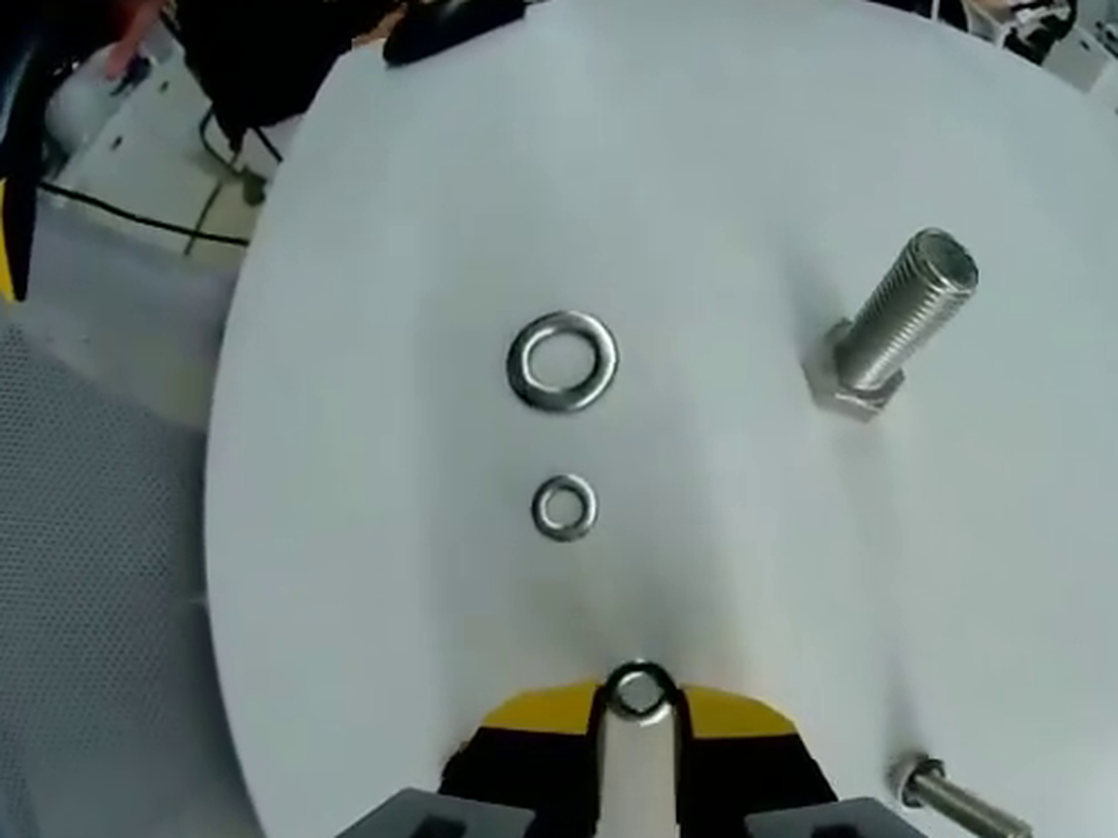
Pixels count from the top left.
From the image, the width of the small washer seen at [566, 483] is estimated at 0.018 m.
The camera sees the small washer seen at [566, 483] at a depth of 0.138 m.
